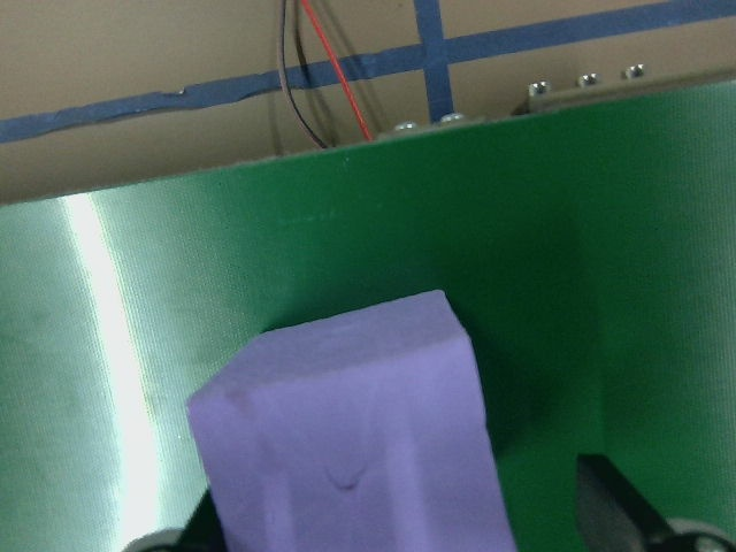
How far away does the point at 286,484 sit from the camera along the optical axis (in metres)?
0.116

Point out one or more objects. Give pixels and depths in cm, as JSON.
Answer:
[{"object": "block", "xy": [358, 437], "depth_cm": 11.5}]

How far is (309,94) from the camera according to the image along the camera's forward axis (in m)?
0.225

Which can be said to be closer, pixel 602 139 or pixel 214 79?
pixel 602 139

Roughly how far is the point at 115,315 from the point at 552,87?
0.187 metres

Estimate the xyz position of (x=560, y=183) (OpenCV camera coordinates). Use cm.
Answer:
(5.5, -2.7, 15.5)

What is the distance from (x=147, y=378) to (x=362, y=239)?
8.2 centimetres

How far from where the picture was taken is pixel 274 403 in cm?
11.5

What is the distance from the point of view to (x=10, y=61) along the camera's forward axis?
0.230 metres

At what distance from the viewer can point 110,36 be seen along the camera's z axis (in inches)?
8.91

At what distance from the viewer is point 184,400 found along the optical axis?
0.170m

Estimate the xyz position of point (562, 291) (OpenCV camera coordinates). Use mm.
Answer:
(57, 5, 159)

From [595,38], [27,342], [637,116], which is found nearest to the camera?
[637,116]

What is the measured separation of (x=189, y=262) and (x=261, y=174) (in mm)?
36

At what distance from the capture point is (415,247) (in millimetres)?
160

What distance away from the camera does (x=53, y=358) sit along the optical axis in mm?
171

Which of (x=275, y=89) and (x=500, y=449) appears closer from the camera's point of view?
(x=500, y=449)

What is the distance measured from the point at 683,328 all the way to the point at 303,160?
0.124 meters
